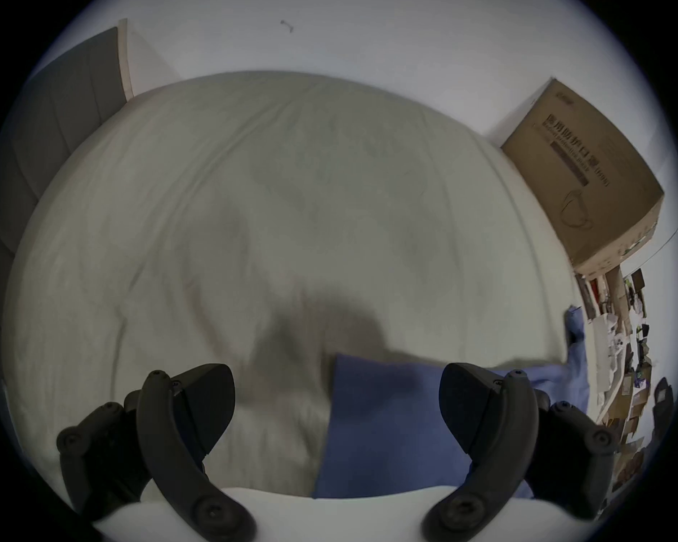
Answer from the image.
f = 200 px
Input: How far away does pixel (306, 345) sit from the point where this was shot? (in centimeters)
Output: 11.5 centimeters.
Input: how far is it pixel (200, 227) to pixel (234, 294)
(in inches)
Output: 2.6 inches.
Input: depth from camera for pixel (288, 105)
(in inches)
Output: 10.3 inches.
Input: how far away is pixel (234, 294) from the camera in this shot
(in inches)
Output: 4.6 inches.
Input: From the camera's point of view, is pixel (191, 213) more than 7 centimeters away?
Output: Yep.
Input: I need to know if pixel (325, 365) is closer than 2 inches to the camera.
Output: Nope.
